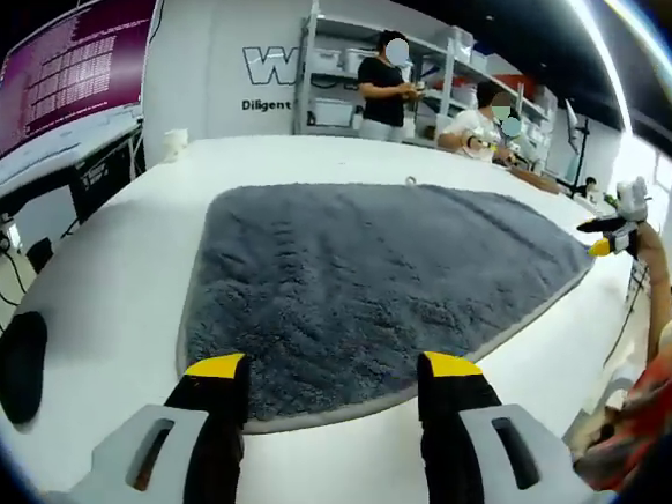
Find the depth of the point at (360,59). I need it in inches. 66.9
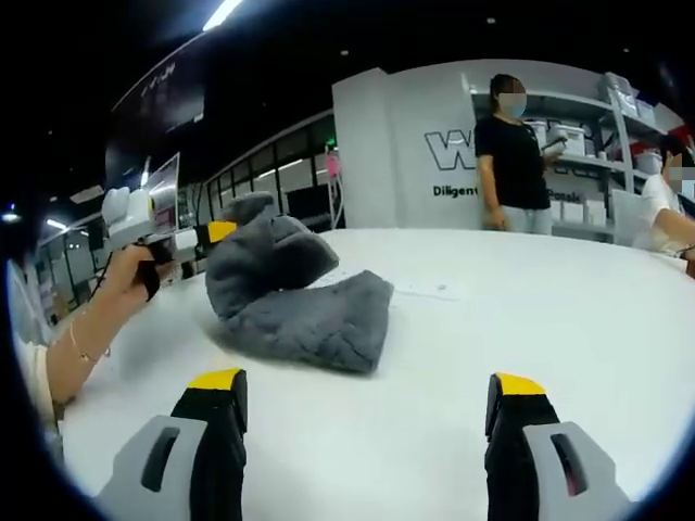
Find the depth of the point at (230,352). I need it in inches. 9.2
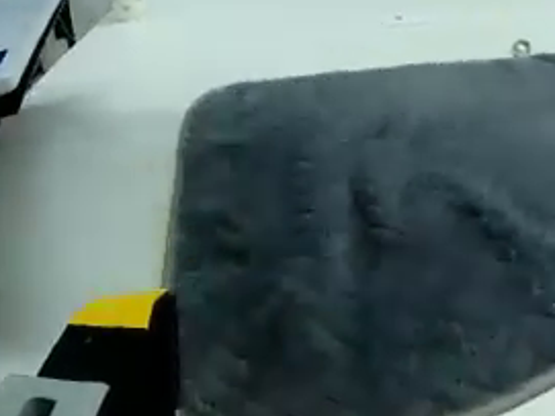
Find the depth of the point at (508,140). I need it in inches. 11.8
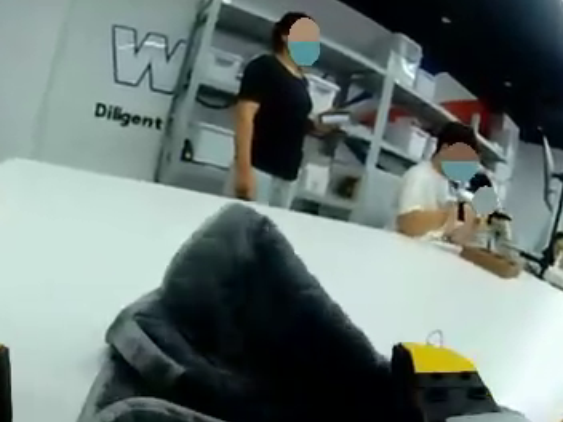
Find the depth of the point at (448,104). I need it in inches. 160.3
